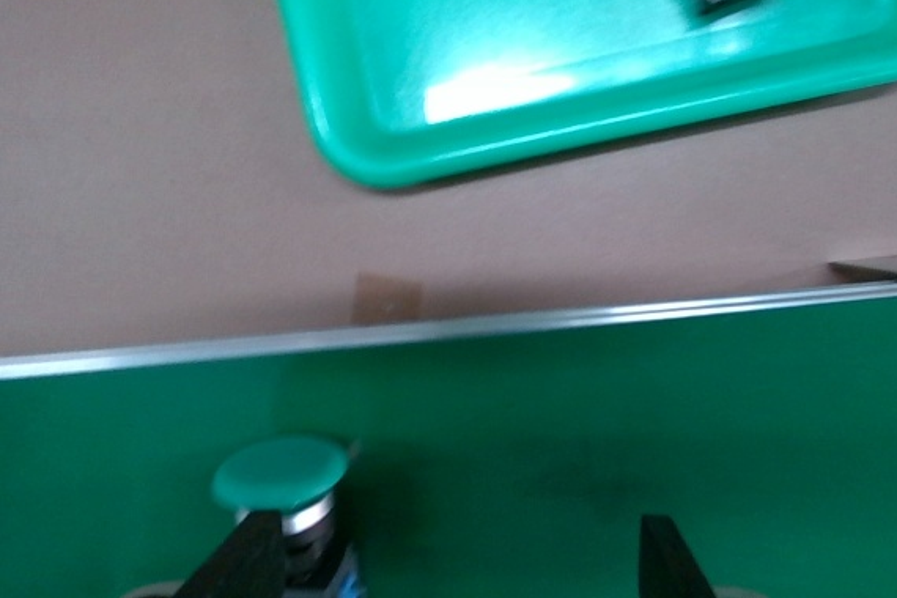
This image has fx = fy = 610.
| left or right from the gripper to the green button at <280, 472> | Left |
| the tray at <452, 51> distance from fingertips | 185 mm |
| the green button at <280, 472> vertical offset from gripper line, end-effector frame | Up 7 mm |
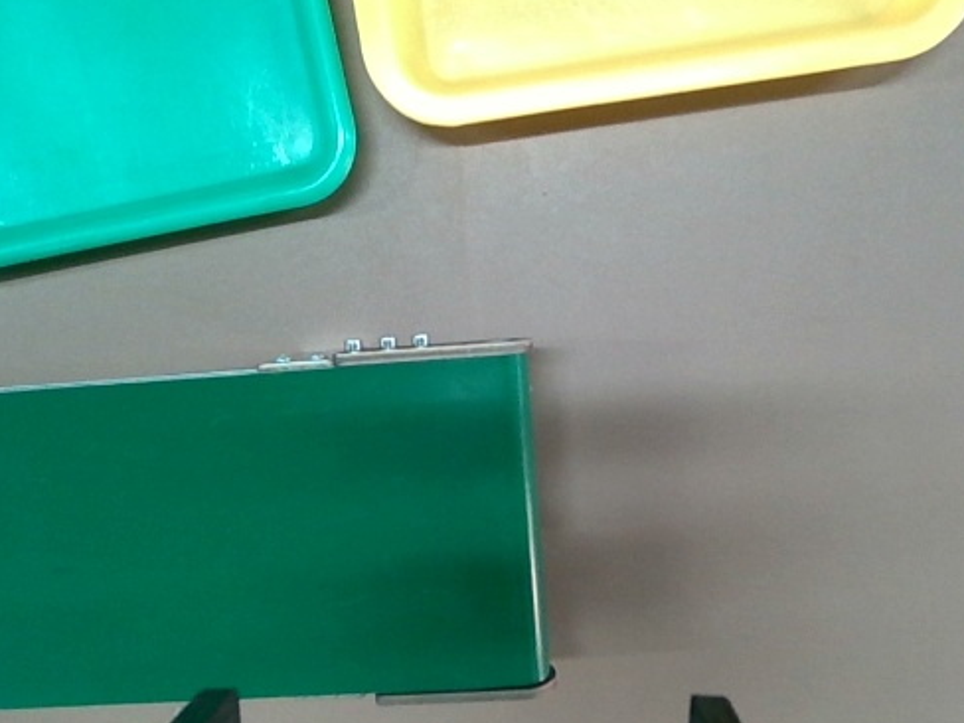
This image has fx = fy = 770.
| left or right from the gripper to the long dark green belt at <313, 526> | Left |
| the tray at <471, 42> distance from fingertips | 308 mm |
